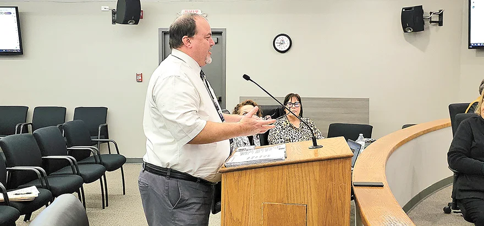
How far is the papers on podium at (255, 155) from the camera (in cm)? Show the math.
Endpoints: (226, 161), (285, 153)
Actual size ≈ 24.9 cm
Size in the image = √((285 − 226)² + (161 − 153)²) = 60 px
Focal length ≈ 470 px
Distance = focal length × actual size ÷ size in the image = 470 × 24.9 ÷ 60 = 195.1 cm
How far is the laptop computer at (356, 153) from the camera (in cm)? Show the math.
Endpoints: (347, 139), (353, 169)
Actual size ≈ 23.6 cm
Size in the image = √((353 − 347)² + (169 − 139)²) = 31 px
Distance = focal length × actual size ÷ size in the image = 470 × 23.6 ÷ 31 = 357.8 cm
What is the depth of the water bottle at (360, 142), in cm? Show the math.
Endpoints: (362, 133), (360, 153)
Actual size ≈ 21.7 cm
Size in the image = √((362 − 360)² + (153 − 133)²) = 20 px
Distance = focal length × actual size ÷ size in the image = 470 × 21.7 ÷ 20 = 509.9 cm
